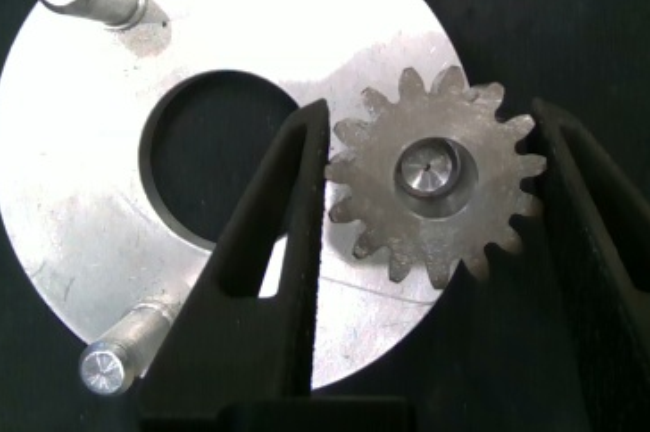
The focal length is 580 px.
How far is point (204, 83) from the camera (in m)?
0.166
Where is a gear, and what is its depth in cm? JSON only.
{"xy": [431, 168], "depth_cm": 11.7}
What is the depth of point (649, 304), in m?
0.074
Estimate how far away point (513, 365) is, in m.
0.168
